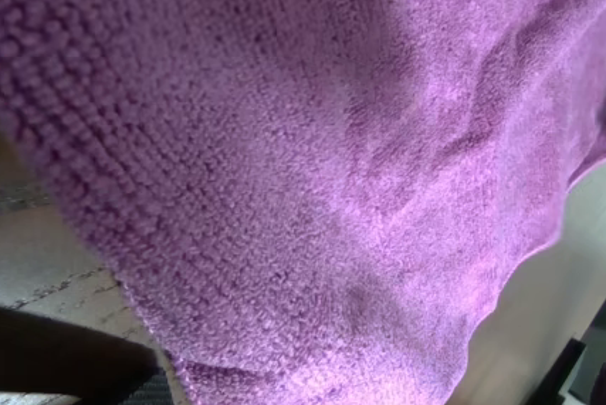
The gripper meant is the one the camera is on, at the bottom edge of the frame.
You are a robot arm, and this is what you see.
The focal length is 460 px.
Q: What is the depth value of the purple cloth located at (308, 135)? Give it in metres. Roughly is fine.
A: 0.09m
Q: Need to align with the purple cloth: what's my horizontal and vertical correction? Give it in metres. Roughly is fine.
A: left 0.01m, up 0.05m
